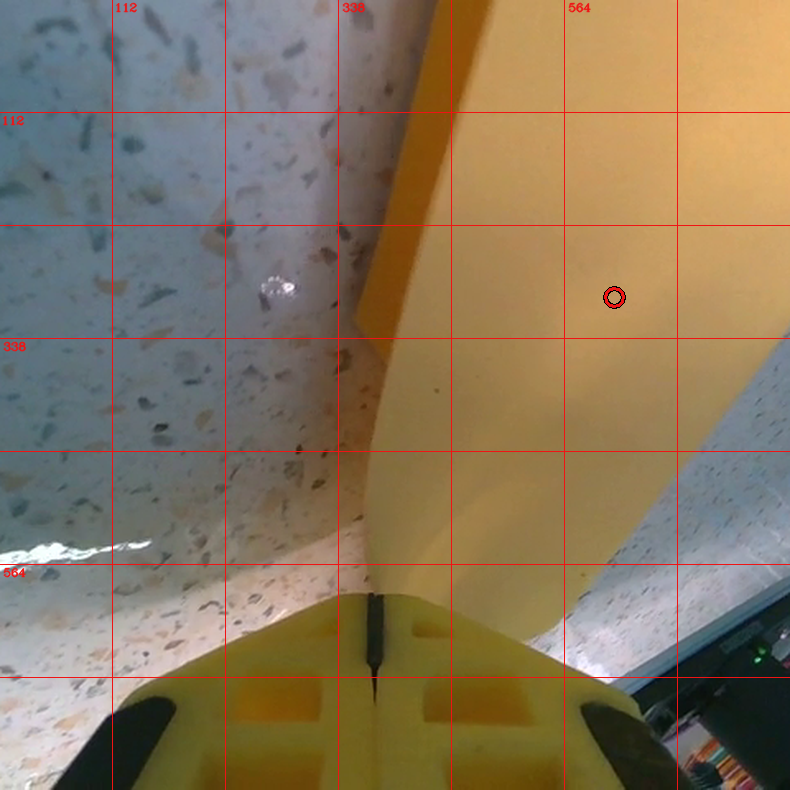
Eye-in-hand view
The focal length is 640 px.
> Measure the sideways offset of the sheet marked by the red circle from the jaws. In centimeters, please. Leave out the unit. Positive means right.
+3.6
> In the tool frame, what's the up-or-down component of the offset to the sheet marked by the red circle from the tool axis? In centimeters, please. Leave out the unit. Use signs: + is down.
-4.2
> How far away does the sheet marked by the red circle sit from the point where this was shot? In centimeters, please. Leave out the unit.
9.7
